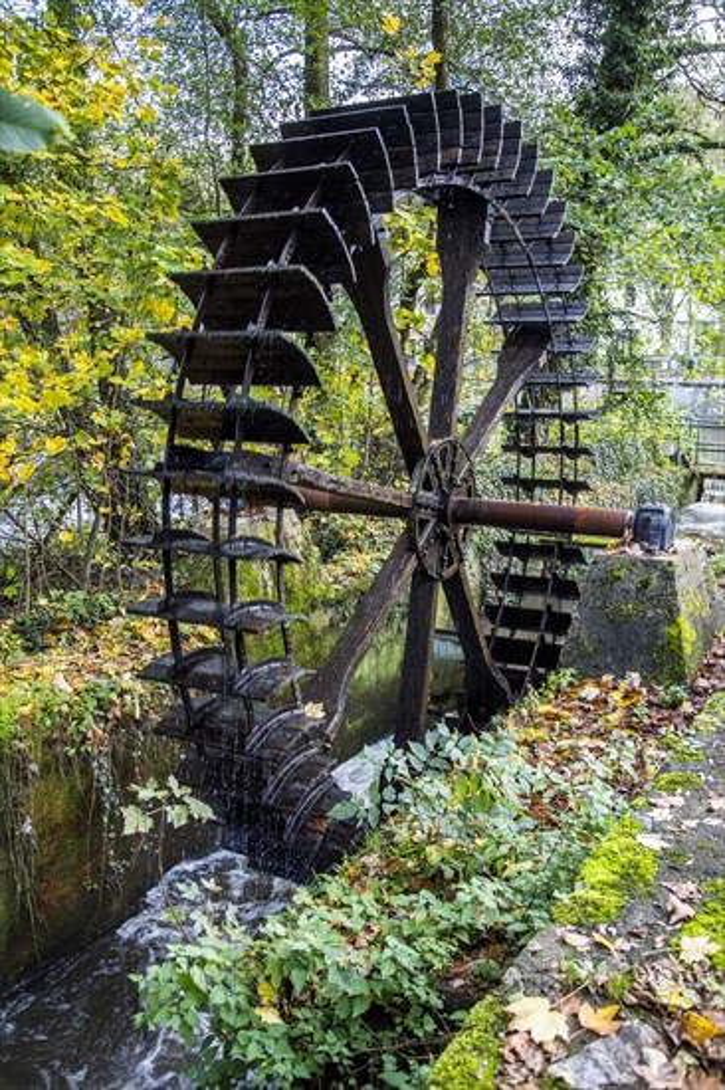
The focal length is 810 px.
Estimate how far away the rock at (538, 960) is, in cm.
168.7
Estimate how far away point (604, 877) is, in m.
1.97
